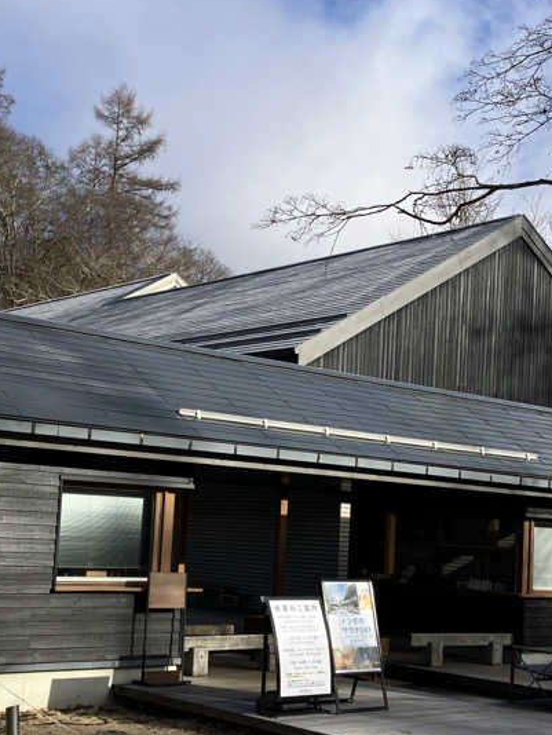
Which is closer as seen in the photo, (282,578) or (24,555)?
(24,555)

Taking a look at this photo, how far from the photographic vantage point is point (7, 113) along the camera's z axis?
132 feet

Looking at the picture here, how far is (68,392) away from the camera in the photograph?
449 inches

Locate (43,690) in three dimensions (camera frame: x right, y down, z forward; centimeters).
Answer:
(-231, 320, 1074)

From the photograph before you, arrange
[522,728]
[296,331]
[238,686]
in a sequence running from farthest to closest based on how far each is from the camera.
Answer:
1. [296,331]
2. [238,686]
3. [522,728]

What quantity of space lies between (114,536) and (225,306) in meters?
12.4

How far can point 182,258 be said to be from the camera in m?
47.2

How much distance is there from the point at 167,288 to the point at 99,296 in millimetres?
1923

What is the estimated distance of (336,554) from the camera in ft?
50.1

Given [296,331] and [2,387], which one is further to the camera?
[296,331]

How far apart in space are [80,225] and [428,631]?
30327 millimetres

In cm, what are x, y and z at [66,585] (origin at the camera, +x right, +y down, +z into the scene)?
(-212, 221, 1104)

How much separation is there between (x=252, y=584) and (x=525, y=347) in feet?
26.8

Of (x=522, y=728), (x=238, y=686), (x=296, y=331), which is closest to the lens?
(x=522, y=728)

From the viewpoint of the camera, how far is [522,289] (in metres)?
22.4

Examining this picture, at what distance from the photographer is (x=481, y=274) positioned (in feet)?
70.7

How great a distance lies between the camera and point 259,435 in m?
12.4

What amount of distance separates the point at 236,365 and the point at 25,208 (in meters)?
28.6

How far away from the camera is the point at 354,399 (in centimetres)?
1565

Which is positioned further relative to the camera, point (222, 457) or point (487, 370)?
point (487, 370)

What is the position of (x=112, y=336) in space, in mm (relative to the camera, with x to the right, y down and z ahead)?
(-2113, -392, 14262)

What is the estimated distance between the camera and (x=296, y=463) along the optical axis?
1213 cm

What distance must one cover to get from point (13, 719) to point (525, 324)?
15.7 meters
